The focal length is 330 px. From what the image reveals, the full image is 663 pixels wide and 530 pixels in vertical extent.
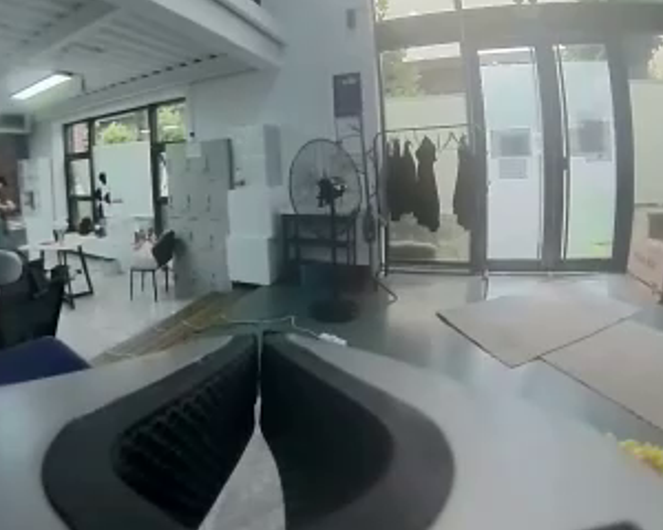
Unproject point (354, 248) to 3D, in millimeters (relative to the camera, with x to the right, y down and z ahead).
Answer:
(241, -166, 3502)

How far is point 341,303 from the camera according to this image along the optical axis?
9.926ft

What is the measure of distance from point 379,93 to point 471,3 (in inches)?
57.31

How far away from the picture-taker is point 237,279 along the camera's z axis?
347.5 cm

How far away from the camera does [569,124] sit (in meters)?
2.933

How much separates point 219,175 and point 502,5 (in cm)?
354.4

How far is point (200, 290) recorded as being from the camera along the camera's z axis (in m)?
3.663

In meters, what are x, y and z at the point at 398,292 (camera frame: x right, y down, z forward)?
(0.642, 0.271, 3.298)

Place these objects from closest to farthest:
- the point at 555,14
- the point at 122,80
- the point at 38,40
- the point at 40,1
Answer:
the point at 40,1 < the point at 38,40 < the point at 555,14 < the point at 122,80

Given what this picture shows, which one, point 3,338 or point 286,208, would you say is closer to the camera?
point 3,338

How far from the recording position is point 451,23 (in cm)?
283.3

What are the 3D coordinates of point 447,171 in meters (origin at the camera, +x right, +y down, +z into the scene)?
(1.223, -0.915, 3.325)

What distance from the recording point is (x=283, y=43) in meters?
3.001

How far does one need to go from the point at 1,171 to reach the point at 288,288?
17.165 feet

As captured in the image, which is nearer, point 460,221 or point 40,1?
point 40,1

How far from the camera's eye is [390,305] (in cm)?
300.7

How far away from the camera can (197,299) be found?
3391 mm

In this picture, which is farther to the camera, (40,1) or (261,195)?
(261,195)

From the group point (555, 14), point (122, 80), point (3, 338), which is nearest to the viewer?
point (3, 338)

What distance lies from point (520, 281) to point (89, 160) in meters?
6.153

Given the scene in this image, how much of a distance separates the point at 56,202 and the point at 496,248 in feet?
21.503

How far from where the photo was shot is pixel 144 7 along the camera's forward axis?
141.1 centimetres

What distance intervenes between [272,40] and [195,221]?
7.151ft
